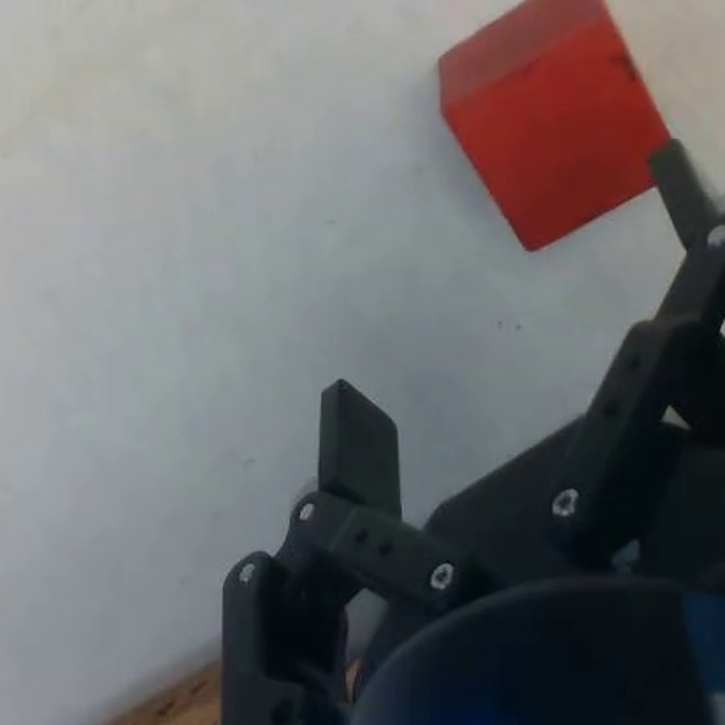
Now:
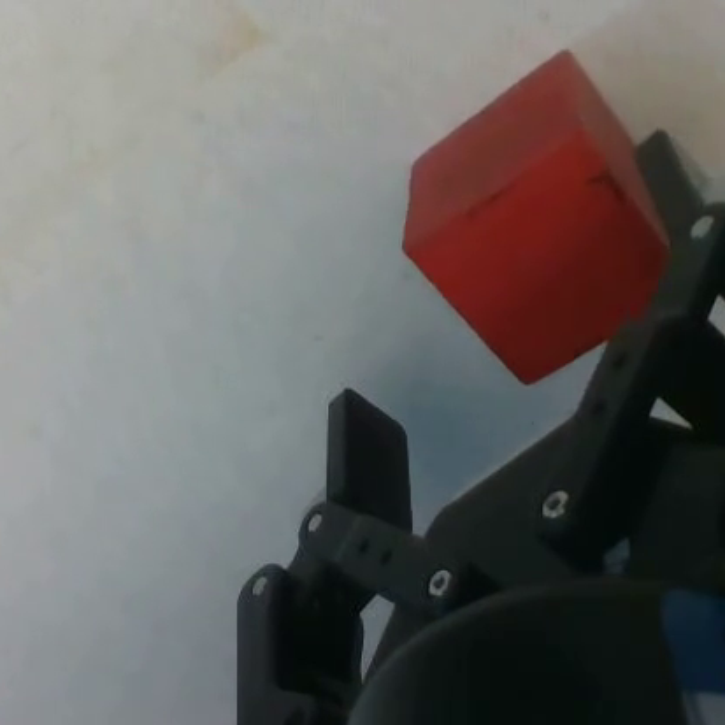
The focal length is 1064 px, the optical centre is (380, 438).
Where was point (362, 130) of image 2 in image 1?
[398, 24]
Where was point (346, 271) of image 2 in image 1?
[367, 158]
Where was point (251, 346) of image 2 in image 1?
[271, 225]
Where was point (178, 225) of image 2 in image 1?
[219, 101]
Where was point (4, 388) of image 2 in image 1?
[31, 251]
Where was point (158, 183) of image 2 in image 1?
[207, 58]
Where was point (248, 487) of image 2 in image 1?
[248, 367]
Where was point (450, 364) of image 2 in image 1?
[448, 256]
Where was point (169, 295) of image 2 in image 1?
[201, 169]
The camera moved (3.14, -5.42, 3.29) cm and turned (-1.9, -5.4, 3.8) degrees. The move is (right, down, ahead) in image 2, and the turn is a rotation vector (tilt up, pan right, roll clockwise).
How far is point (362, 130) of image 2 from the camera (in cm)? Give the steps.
In image 1: (398, 24)
Lens distortion: small
Without the rotation = (398, 24) rotated by (1.9, 5.4, -3.8) degrees = (470, -23)
Shift in y = -23 - 130 = -153 px
Pixels from centre = -23 - 438 = -461 px
Depth = (focal length * move down - pixels from centre * move ahead) / shift = (1064 * (-5.42) - (-461) * 3.29) / (-153) = (-5766.88 - (-1516.69)) / (-153) = -4250.19 / (-153) = 27.8 cm
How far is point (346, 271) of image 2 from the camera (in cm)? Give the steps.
In image 1: (367, 158)
Lens distortion: small
Without the rotation = (367, 158) rotated by (1.9, 5.4, -3.8) degrees = (448, 117)
Shift in y = 117 - 271 = -154 px
Pixels from centre = 117 - 438 = -321 px
Depth = (focal length * move down - pixels from centre * move ahead) / shift = (1064 * (-5.42) - (-321) * 3.29) / (-154) = (-5766.88 - (-1056.09)) / (-154) = -4710.79 / (-154) = 30.6 cm
